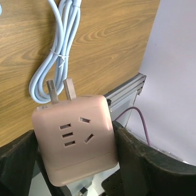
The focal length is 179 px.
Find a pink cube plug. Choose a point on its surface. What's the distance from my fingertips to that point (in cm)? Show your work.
Where the fingertips would meet: pixel (76, 131), depth ≈ 14.9 cm
Pink cube plug: pixel (73, 139), depth ≈ 12.6 cm
Forward = object depth - fingertip depth = 12.6 - 14.9 = -2.3 cm
Right of the fingertips ≈ -0.1 cm
Down from the fingertips ≈ 0.3 cm
Distance = √(forward² + right² + down²) = √((-2.3)² + (-0.1)² + 0.3²) = 2.3 cm
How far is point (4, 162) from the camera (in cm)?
8.4
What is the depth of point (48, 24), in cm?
27.8
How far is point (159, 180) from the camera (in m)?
0.061
